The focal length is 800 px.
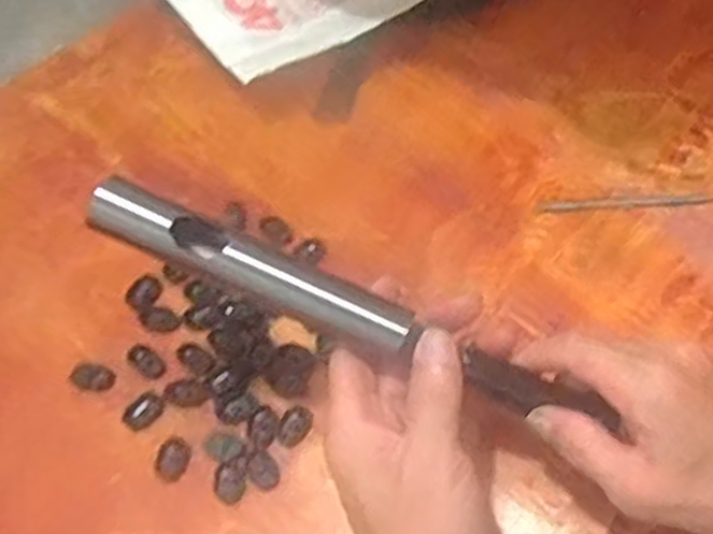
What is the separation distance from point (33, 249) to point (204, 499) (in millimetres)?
199

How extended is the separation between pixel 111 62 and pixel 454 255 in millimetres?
286

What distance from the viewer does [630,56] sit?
55.2cm

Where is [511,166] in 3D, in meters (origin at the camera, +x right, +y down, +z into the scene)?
(0.101, -0.066, 0.519)

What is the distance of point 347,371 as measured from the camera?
371mm

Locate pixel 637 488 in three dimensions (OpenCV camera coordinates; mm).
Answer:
(116, 93, 317)

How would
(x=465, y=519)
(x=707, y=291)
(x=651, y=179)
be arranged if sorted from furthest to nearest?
(x=651, y=179) → (x=707, y=291) → (x=465, y=519)

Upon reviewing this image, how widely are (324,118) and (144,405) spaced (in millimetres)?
215

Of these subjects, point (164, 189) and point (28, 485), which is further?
point (164, 189)

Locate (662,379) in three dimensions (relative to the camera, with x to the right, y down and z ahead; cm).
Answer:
(12.8, 4.8, 31.8)

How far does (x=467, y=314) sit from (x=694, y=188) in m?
0.209

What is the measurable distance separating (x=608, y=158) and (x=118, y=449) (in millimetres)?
331

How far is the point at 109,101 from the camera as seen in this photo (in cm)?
60.3

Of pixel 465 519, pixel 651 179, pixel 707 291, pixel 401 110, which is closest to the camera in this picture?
pixel 465 519

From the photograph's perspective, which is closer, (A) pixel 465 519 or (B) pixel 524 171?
(A) pixel 465 519

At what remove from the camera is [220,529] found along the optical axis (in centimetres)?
43.0

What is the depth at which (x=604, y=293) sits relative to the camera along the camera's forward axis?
0.456 metres

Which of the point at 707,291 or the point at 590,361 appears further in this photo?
the point at 707,291

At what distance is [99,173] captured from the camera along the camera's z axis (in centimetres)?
57.1

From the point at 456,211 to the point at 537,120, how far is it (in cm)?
9.3

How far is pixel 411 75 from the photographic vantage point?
569 mm

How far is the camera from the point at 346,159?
0.544m

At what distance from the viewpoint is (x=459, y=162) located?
20.67 inches
